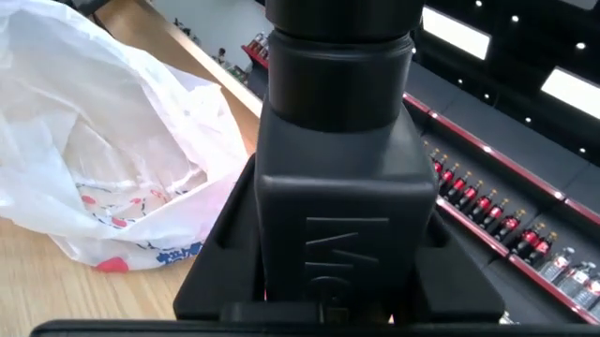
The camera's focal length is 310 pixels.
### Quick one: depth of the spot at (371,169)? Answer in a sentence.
The distance between the lens and the spot at (371,169) is 0.063 m.

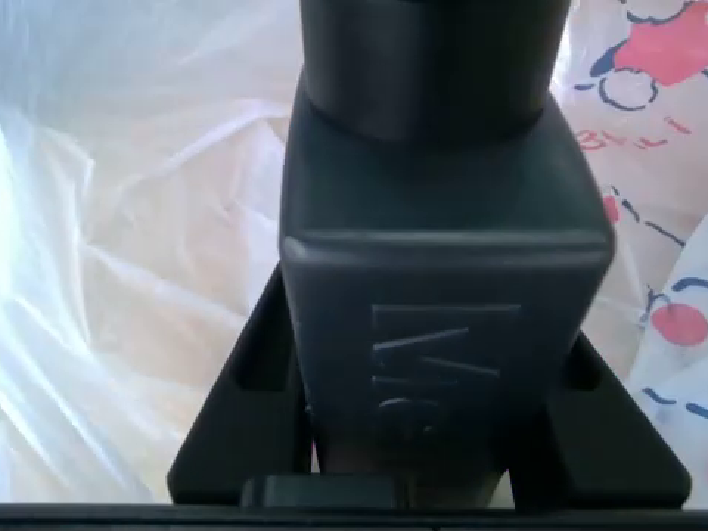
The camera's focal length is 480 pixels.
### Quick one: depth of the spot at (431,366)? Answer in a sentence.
The distance between the lens and the spot at (431,366) is 0.067 m.

